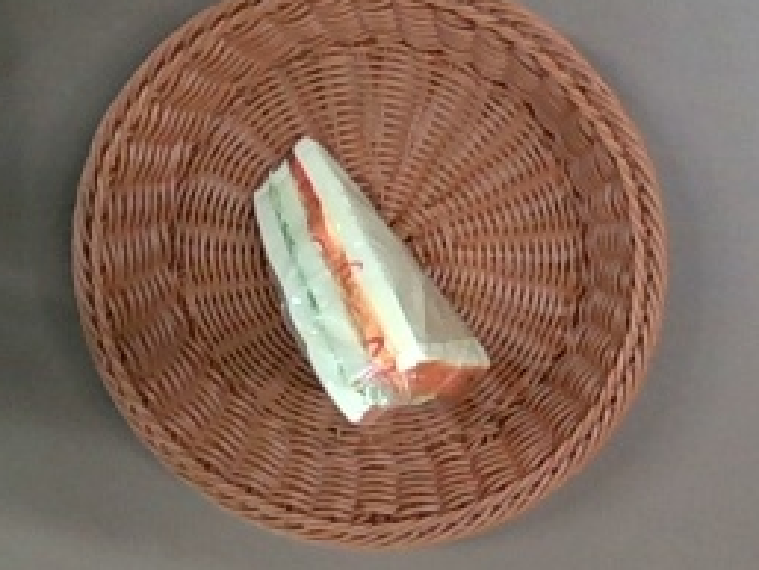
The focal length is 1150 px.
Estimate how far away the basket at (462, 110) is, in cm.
56.7
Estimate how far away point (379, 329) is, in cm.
50.6
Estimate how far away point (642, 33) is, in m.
0.599
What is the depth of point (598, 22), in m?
0.599
